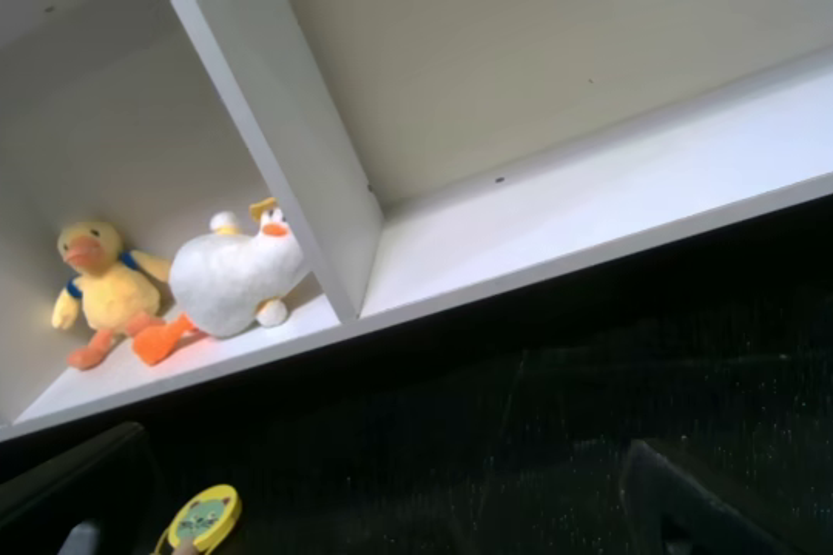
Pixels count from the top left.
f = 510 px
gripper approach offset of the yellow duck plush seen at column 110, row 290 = 32.0 centimeters
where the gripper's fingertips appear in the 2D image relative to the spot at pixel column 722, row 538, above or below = above
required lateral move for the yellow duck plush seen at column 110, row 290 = left
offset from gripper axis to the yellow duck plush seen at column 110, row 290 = left: 26.3 centimeters / down: 14.9 centimeters
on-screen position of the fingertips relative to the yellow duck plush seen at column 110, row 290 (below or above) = below
